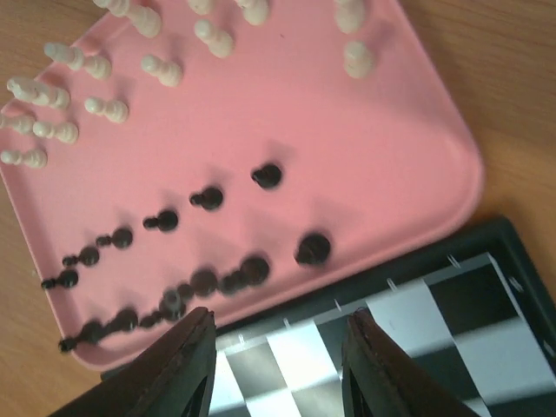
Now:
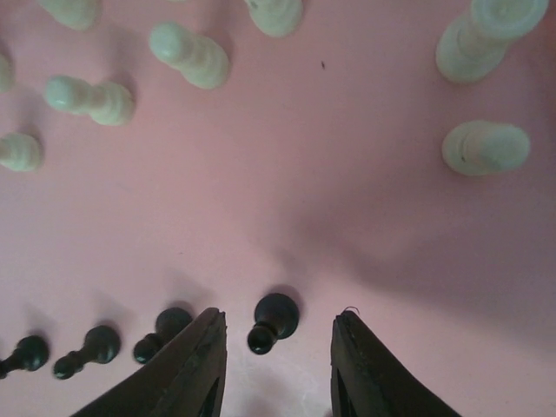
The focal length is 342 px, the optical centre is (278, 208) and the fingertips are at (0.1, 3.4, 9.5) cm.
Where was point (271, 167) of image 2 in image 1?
[260, 94]
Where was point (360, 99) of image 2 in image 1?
[302, 50]
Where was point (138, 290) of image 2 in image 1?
[188, 182]
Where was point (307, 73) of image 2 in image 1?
[275, 41]
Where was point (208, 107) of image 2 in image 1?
[223, 68]
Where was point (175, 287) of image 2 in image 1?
[210, 174]
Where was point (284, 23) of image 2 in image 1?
[260, 16]
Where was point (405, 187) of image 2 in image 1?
[329, 92]
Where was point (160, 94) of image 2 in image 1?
[197, 65]
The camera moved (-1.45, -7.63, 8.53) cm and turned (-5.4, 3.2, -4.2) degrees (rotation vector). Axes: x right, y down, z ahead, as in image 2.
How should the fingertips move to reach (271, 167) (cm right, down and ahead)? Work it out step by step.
Same point in image 1: (260, 94)
Lens distortion: small
With the camera's turn undone = (260, 94) rotated by (5.4, -3.2, 4.2) degrees = (250, 55)
Shift in y = 55 − 167 = -112 px
Pixels from centre = 55 − 208 = -153 px
Depth = (focal length × move down − pixels from centre × move ahead) ÷ shift = (342 × (-7.63) − (-153) × 8.53) ÷ (-112) = (-2609.46 − (-1305.09)) ÷ (-112) = -1304.37 ÷ (-112) = 11.6 cm
Right of the camera = (x − centre x) × depth ÷ focal length = (271 − 278) × 11.6 ÷ 342 = -0.2 cm
Down from the camera = (y − centre y) × depth ÷ focal length = (167 − 208) × 11.6 ÷ 342 = -1.4 cm
From the fingertips = (right, down, depth) − fingertips = (-0.2, -1.4, 11.6) − (0.1, 3.4, 9.5) = (-0.3, -4.8, 2.1) cm
Between the fingers? no
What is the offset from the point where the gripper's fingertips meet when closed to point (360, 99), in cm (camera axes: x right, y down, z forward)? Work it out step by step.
Same point in image 1: (302, 50)
Lens distortion: small
With the camera's turn undone = (302, 50) rotated by (5.4, -3.2, 4.2) degrees = (297, 11)
Shift in y = 11 − 99 = -88 px
Pixels from centre = 11 − 208 = -197 px
Depth = (focal length × move down − pixels from centre × move ahead) ÷ shift = (342 × (-7.63) − (-197) × 8.53) ÷ (-88) = (-2609.46 − (-1680.41)) ÷ (-88) = -929.05 ÷ (-88) = 10.6 cm
Right of the camera = (x − centre x) × depth ÷ focal length = (360 − 278) × 10.6 ÷ 342 = 2.5 cm
Down from the camera = (y − centre y) × depth ÷ focal length = (99 − 208) × 10.6 ÷ 342 = -3.4 cm
From the fingertips = (right, down, depth) − fingertips = (2.5, -3.4, 10.6) − (0.1, 3.4, 9.5) = (2.4, -6.8, 1.1) cm
Between the fingers? no
